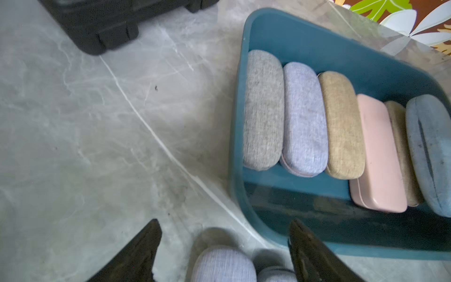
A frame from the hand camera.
[request] What distance lies between the teal tub seen at (317, 37) and the tips of the gripper?
[reply] 10.2 in
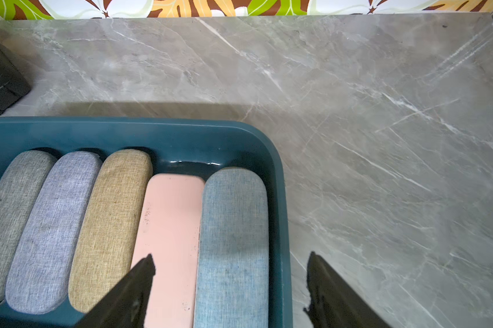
[request] What distance lies between the tub seen at (118, 124) and the tips of the gripper?
[reply] 7.2 in
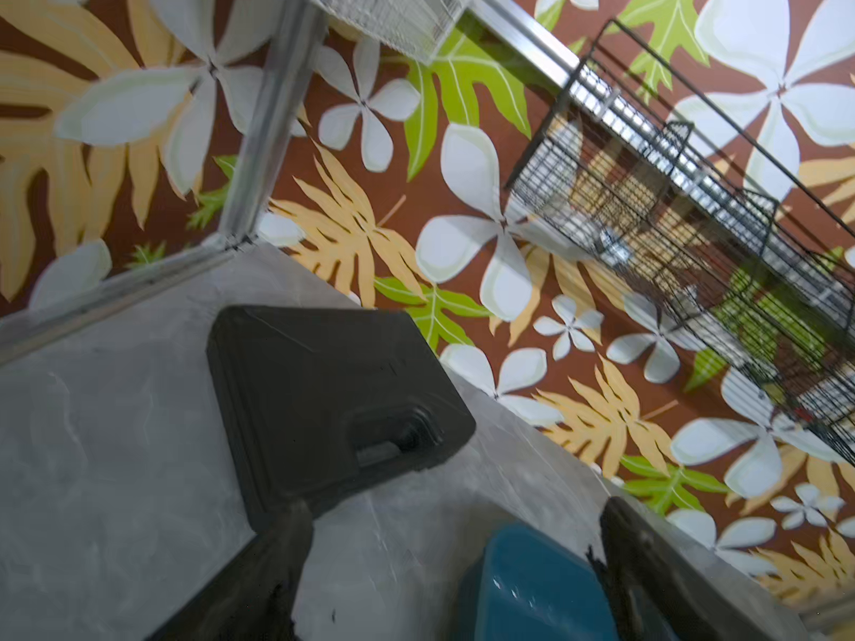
[request] What distance lies between the large black moulded case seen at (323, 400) and the tips of the gripper?
[reply] 9.8 in
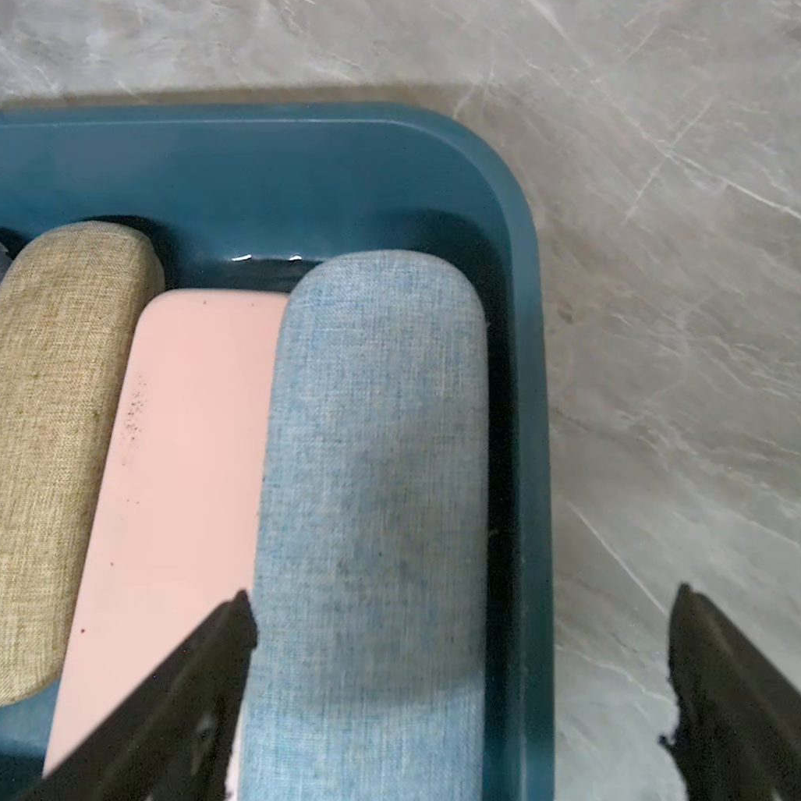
[request] What distance lies between the dark teal storage box seen at (271, 156) and the tips of the gripper?
[reply] 5.9 in
